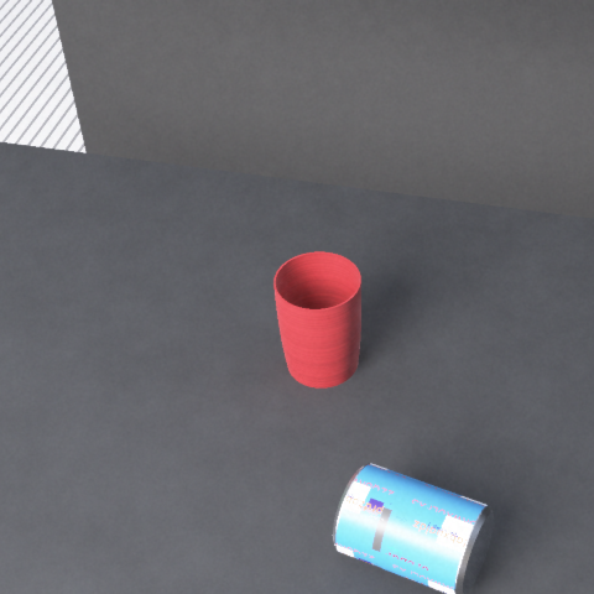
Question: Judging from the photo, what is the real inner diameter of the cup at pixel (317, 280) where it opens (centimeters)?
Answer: 7.4

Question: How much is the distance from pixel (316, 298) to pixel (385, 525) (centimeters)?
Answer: 27.8

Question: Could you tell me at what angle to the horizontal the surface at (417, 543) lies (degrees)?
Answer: 48

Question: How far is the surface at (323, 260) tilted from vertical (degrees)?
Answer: 1

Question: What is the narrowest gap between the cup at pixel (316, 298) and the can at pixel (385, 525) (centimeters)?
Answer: 13.4

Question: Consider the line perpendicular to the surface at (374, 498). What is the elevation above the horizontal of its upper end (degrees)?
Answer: 75

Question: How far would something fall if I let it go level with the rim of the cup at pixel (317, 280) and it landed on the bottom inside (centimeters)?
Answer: 10.0

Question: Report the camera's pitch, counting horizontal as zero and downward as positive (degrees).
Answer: 43

